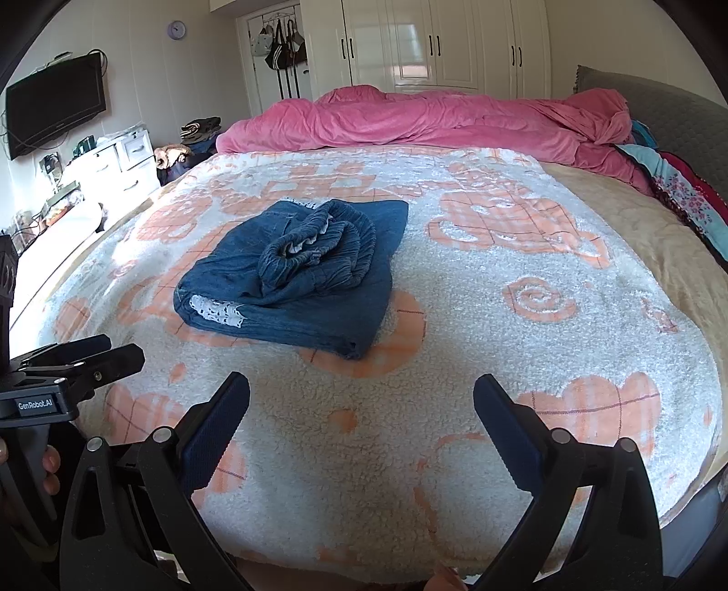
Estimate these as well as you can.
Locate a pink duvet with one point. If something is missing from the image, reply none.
(x=432, y=123)
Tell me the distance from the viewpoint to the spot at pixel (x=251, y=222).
Approximately 29.4 centimeters.
